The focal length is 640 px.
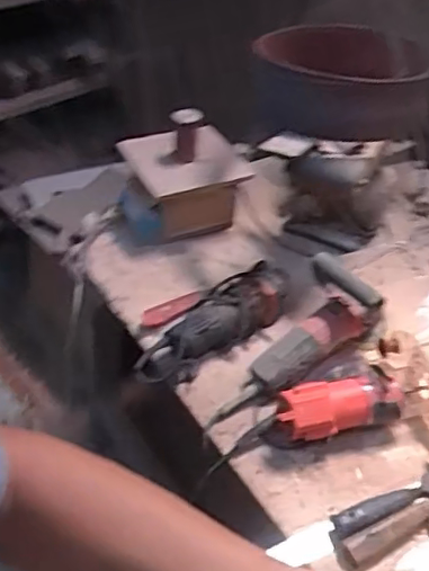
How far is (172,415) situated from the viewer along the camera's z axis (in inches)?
61.88

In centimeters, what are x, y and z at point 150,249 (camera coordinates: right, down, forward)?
(-11.9, -6.8, 119.4)

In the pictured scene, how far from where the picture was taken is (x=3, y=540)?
0.407m

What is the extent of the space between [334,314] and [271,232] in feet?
1.121

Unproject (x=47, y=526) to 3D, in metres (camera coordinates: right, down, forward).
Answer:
(-0.102, 0.146, 0.404)

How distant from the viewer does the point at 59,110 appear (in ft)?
7.950

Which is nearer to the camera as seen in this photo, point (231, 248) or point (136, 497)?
point (136, 497)

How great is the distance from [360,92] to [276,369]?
0.433 m

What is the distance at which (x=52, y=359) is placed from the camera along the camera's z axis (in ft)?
5.783

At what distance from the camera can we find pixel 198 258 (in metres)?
1.190

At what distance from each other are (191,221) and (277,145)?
0.295 meters

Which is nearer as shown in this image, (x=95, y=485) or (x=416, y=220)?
(x=95, y=485)

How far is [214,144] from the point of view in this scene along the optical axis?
50.15 inches

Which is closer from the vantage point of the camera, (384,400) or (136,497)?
(136,497)

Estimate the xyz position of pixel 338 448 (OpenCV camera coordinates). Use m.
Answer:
(0.170, 0.223, 0.899)

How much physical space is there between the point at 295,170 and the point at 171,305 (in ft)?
0.981

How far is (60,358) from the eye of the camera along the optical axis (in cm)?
174.0

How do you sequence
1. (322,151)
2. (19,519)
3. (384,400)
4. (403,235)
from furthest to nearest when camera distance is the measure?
(403,235) > (322,151) > (384,400) > (19,519)

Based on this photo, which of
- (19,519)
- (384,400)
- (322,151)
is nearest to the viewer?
(19,519)

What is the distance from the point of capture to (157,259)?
1.177 meters

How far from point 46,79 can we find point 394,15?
3.578 feet

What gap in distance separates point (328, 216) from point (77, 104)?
1491 mm

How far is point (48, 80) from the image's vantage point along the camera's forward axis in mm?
2009
